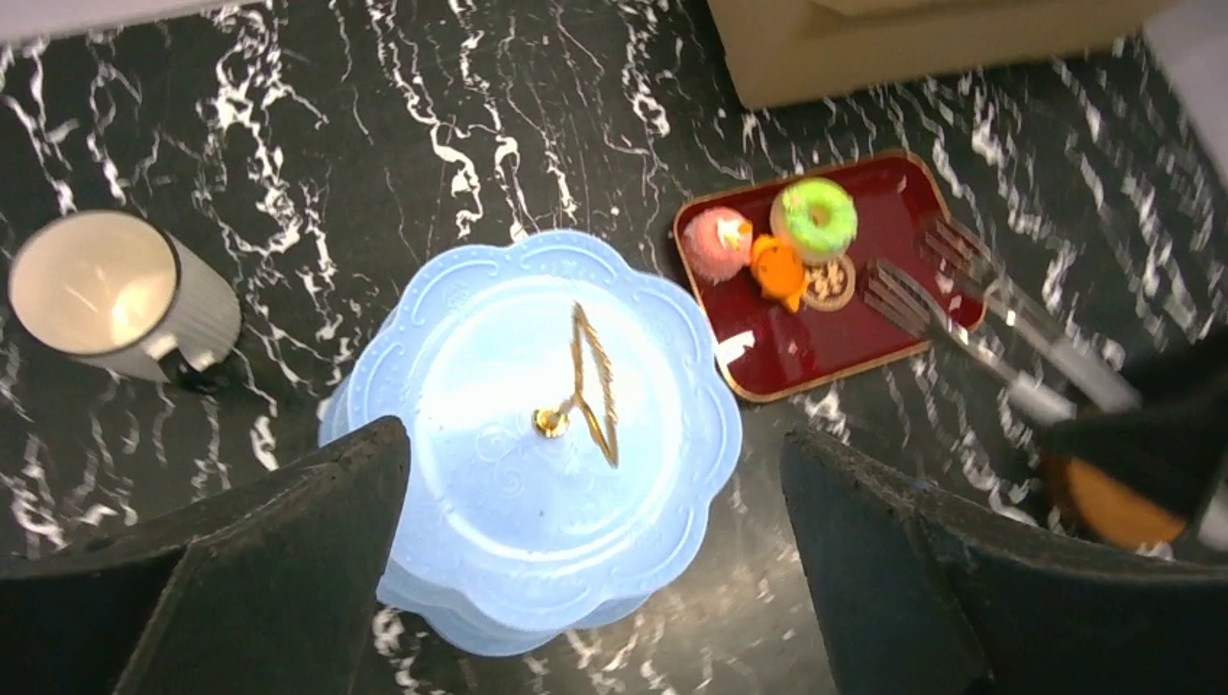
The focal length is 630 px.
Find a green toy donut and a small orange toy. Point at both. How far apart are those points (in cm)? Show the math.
Green toy donut: at (811, 209), depth ≈ 50.3 cm
Small orange toy: at (778, 268), depth ≈ 48.8 cm
Gap in the image plane ≈ 5.9 cm
Depth gap = 50.3 − 48.8 = 1.5 cm
Distance = √(gap in the image plane² + depth gap²) = √(5.9² + 1.5²) = 6.1 cm
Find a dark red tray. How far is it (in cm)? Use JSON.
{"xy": [816, 346], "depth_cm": 50.3}
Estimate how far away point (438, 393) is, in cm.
23.9
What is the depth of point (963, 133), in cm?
57.5
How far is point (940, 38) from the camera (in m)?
0.495
